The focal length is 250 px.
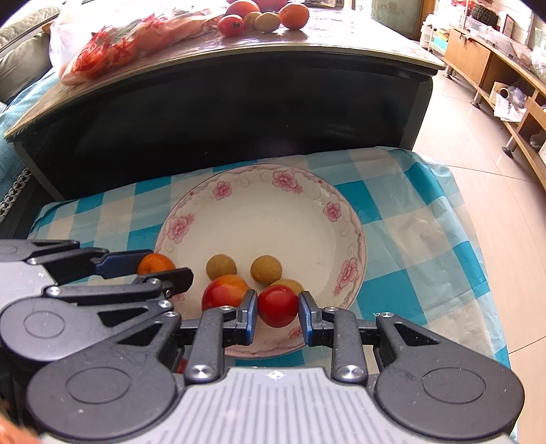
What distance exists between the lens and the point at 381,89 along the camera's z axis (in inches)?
8.84

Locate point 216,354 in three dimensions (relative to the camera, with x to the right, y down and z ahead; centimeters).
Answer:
(-1.7, 3.3, 6.6)

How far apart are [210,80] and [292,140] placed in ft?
0.39

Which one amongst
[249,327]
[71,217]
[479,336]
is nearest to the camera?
[249,327]

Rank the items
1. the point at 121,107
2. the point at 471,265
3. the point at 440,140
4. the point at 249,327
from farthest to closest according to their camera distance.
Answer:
1. the point at 440,140
2. the point at 121,107
3. the point at 471,265
4. the point at 249,327

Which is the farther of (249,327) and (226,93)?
(226,93)

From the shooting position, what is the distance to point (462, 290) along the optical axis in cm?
18.8

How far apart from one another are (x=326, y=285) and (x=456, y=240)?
14.2cm

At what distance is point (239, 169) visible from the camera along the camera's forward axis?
0.822ft

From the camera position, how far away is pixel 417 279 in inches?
8.19

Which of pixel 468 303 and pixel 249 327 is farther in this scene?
pixel 468 303

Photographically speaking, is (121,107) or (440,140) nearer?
(121,107)

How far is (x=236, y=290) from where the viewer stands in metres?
0.17

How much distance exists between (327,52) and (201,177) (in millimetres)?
200

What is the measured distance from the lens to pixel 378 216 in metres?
0.25

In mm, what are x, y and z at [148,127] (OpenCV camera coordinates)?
(-148, -130, 253)

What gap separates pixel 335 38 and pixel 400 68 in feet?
0.24

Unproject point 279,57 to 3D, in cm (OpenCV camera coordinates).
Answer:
(0.4, -16.9, 19.6)

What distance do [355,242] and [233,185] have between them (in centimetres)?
13.3

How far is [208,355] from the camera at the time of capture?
0.214ft

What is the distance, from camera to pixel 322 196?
0.23m

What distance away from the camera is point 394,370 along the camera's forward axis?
56 mm

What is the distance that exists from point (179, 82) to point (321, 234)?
209 millimetres
